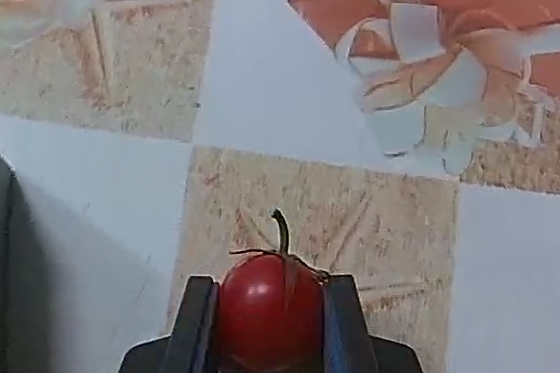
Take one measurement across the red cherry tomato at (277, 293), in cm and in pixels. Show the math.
Actual size ≈ 2.0 cm
Edges: (219, 293), (322, 293)
Size in pixels = 322 - 219 = 103 px
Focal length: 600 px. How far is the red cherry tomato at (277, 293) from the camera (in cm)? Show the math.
Depth = focal length * actual size / size in pixels = 600 * 2.0 / 103 = 11.7 cm
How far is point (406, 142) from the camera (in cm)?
14.7
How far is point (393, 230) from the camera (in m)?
0.141
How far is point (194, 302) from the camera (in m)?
0.111
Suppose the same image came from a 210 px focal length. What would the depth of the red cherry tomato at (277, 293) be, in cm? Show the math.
Depth = focal length * actual size / size in pixels = 210 * 2.0 / 103 = 4.1 cm
